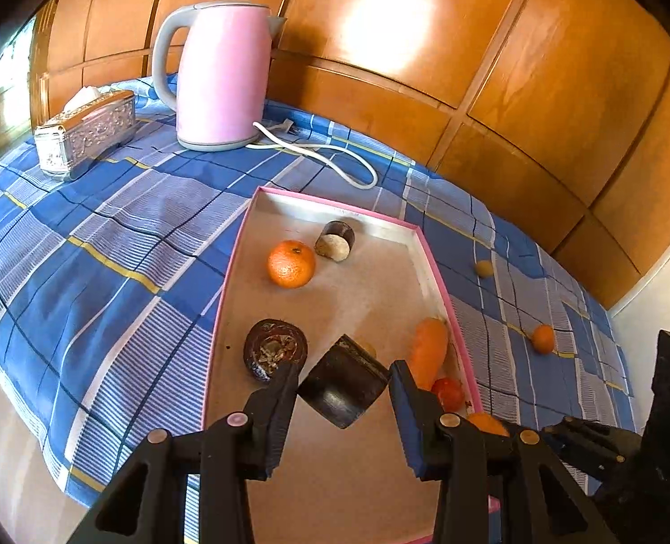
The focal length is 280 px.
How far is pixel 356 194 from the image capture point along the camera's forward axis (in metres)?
0.375

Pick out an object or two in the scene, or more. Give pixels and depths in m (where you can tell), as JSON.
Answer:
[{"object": "red tomato", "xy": [448, 392], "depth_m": 0.175}, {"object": "tangerine", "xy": [291, 263], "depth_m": 0.203}, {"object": "silver tissue box", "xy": [85, 133]}, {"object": "small orange fruit", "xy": [543, 339], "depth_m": 0.274}, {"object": "small yellow fruit", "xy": [483, 268], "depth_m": 0.344}, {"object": "pink kettle", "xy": [219, 72], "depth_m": 0.280}]

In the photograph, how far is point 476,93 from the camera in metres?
0.381

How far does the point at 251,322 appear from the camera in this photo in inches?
7.57

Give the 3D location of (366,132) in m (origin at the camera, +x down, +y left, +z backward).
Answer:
(-0.276, -0.060, -0.492)

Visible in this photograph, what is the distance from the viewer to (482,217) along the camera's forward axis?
44.8 centimetres

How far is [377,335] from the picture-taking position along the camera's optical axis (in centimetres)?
22.0

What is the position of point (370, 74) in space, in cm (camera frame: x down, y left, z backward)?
(-37.3, -6.2, -41.5)

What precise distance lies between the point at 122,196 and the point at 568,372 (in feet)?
2.126

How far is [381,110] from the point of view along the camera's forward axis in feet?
1.497

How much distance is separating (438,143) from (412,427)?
0.533 meters

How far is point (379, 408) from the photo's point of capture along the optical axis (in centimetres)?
17.6

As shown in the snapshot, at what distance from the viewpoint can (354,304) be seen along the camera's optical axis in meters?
0.235

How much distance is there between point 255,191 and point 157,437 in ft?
0.758

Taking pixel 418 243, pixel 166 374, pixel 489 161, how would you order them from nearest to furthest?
pixel 166 374
pixel 418 243
pixel 489 161

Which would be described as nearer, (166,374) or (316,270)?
(166,374)

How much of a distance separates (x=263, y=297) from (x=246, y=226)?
7.3 centimetres

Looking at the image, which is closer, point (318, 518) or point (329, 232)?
point (318, 518)
